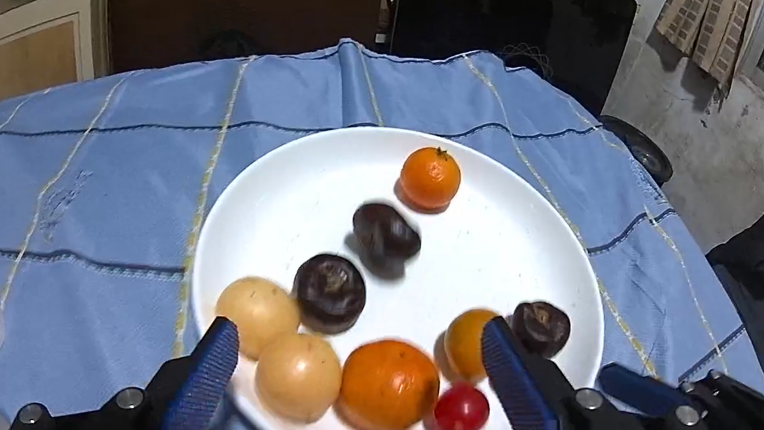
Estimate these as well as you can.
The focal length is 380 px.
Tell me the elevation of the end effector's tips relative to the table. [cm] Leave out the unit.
8.0
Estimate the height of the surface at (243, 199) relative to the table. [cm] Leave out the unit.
2.8
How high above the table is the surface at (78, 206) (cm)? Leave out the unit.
0.0
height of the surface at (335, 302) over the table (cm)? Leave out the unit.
2.7
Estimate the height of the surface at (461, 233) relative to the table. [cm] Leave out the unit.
0.0
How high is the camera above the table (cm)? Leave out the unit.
20.0
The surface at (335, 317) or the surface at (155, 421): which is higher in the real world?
surface at (155, 421)
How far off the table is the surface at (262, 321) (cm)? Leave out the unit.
4.2
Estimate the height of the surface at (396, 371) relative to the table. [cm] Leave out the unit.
4.6
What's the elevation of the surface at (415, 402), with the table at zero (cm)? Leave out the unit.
3.8
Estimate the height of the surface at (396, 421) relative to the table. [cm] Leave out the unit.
3.1
